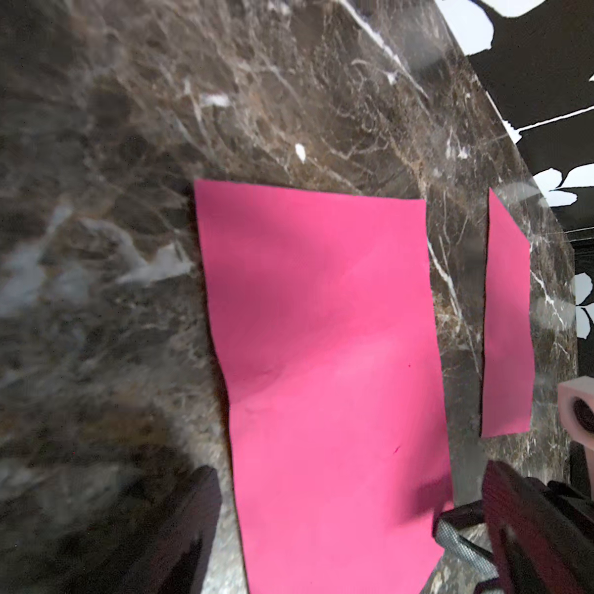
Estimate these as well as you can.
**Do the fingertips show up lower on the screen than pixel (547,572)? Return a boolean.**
false

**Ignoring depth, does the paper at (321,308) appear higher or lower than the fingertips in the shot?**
higher

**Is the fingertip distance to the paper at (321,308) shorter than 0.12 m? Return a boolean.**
true

